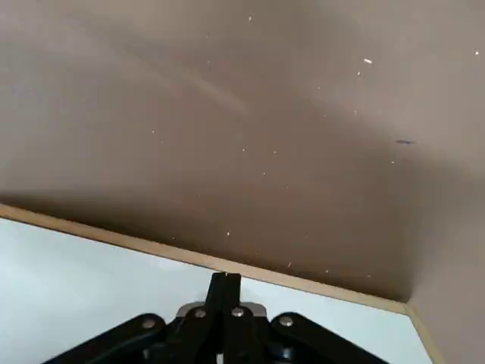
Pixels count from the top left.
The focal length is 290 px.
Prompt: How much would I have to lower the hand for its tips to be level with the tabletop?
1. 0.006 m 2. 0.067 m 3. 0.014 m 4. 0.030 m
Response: 2

